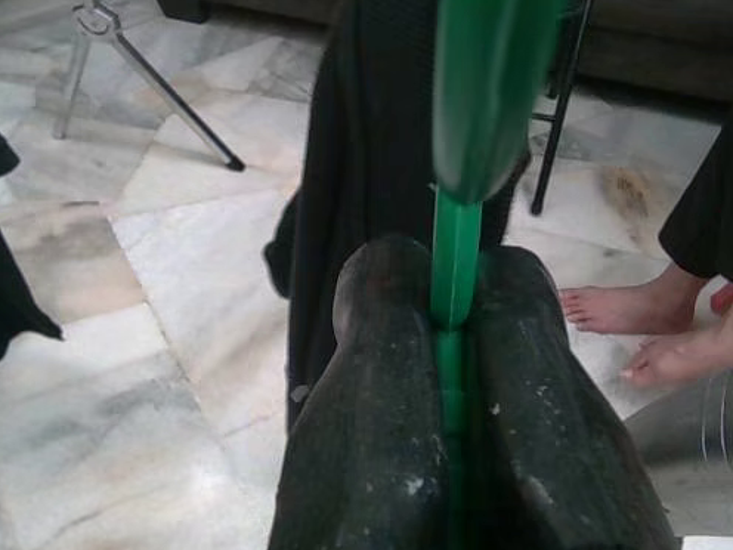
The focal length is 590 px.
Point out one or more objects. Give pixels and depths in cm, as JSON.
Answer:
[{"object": "green bar", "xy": [452, 260], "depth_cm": 7.4}]

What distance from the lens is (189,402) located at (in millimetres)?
897

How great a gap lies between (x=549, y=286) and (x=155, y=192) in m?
1.182

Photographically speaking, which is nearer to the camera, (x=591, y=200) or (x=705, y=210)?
(x=705, y=210)

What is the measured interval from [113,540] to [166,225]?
0.551 meters

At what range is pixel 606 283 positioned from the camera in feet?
3.460

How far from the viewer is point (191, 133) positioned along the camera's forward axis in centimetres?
128.9

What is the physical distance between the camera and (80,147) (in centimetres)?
125.2

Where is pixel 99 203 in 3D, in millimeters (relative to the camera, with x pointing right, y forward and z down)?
(-511, 1150, -137)

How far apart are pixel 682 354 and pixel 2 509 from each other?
0.957 meters

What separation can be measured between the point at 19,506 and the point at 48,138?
30.95 inches

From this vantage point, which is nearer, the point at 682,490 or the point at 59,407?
the point at 682,490

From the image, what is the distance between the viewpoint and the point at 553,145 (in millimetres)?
1112

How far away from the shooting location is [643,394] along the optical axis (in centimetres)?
91.3

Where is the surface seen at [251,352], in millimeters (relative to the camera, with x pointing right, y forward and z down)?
(-182, 954, 124)

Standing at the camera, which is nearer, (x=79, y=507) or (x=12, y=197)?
(x=79, y=507)

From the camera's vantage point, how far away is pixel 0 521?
79.6cm

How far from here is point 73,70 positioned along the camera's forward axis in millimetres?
1170
